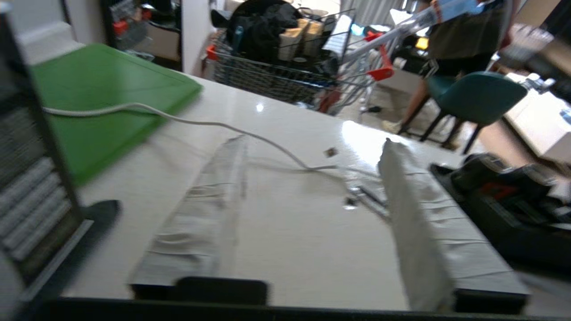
Prompt: I'm trying to figure out if the spot at pixel [76, 127] or the point @ [285, 58] is closer to the camera. Which?
Response: the spot at pixel [76, 127]

Prompt: Measure how far the green board @ [103, 98] and the green chair @ [473, 98] are from each other. Roughly is fine.
Response: 1.71 m

Prompt: how about the spot at pixel [285, 199], is it farther than 0.9 m from the camera
Return a boolean.
Response: false

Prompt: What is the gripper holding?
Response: The gripper isn't holding anything; its fingers are open.

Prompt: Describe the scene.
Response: Two gripper fingers wrapped in pale tape reach over a white tabletop with a green board, a white cable and a few small items on it. A dark object with rows of light-coloured keys or buttons stands at the left edge. Beyond the table are a wire shopping cart holding bags, a teal chair and a person's legs.

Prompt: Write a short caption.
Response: An open, tape-wrapped gripper over a white table in a cluttered room.

Prompt: Of the green chair @ [473, 98] and the green board @ [103, 98], which one is farther from the camera?
Response: the green chair

